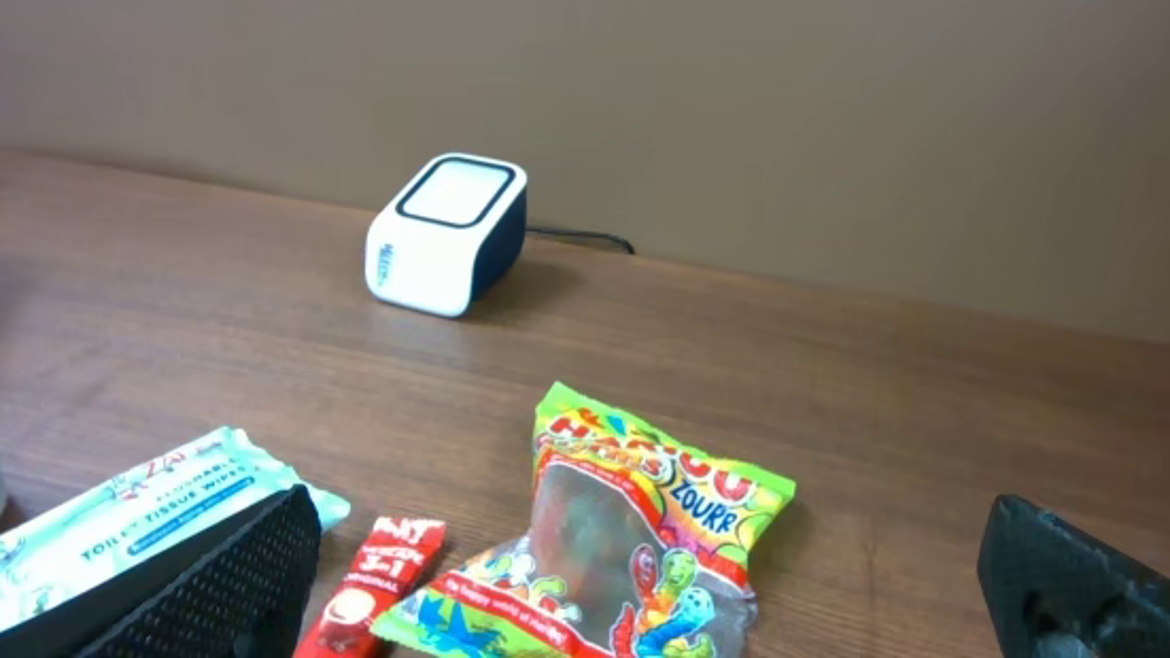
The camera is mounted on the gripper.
[request] Relative to the white barcode scanner, does the red stick sachet at x=404, y=542 belong to the background or the foreground of the shot?
(A) the background (B) the foreground
[reply] B
[request] After a horizontal flip of this frame, like a selfie preview, where would the red stick sachet at x=404, y=542 appear: right or left?
(A) right (B) left
[reply] A
[request] If a photographer sorted just the white barcode scanner and the red stick sachet at x=404, y=542 into near and far layers, would the white barcode scanner go in the background or the foreground?
(A) the foreground (B) the background
[reply] B
